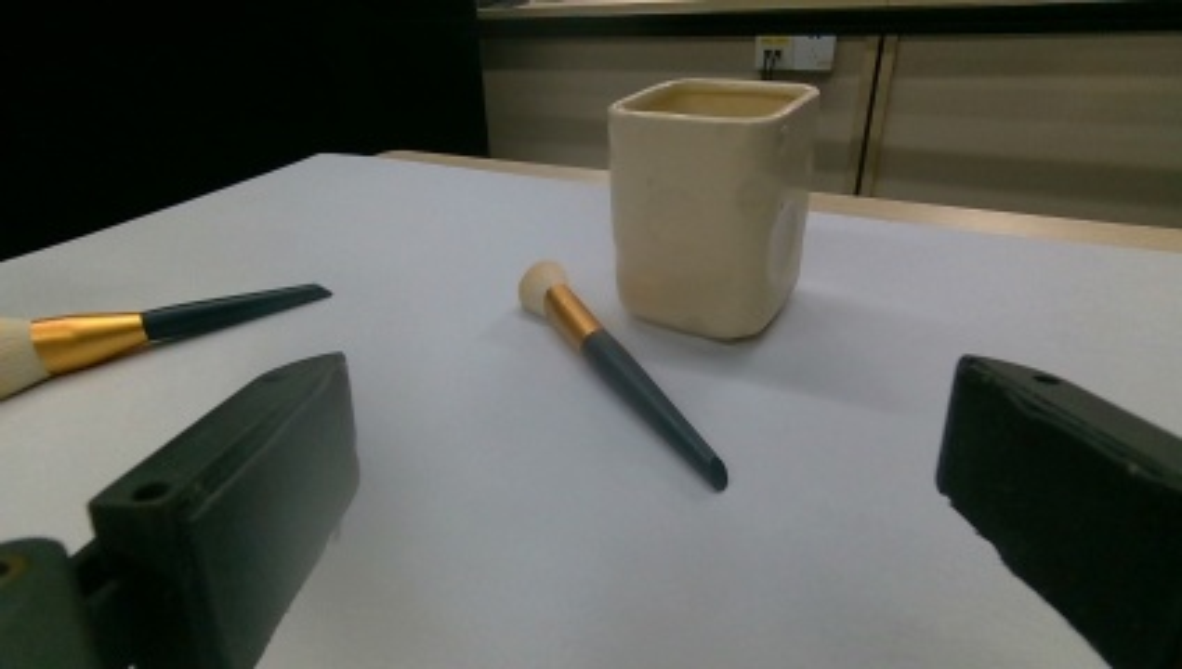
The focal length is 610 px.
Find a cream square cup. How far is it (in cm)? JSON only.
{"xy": [712, 202], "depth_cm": 25.8}
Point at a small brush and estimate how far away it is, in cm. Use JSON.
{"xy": [623, 369], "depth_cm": 26.5}
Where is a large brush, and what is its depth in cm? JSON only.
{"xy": [137, 327], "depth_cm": 32.4}
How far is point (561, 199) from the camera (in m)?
0.494
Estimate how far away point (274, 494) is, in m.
0.068
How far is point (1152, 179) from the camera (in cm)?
115.9
